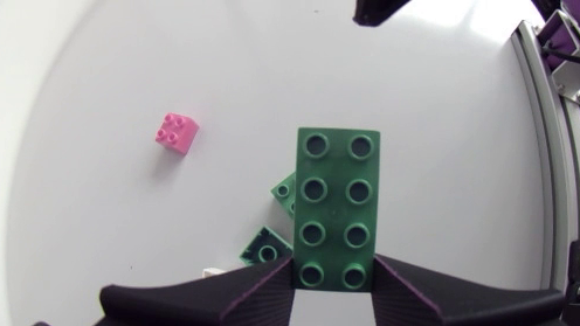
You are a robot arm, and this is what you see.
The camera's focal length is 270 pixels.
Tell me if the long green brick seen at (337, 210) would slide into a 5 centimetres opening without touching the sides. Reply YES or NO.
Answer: YES
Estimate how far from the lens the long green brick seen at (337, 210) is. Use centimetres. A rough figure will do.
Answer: 9 centimetres
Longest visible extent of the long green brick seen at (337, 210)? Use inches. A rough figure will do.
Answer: 2 inches
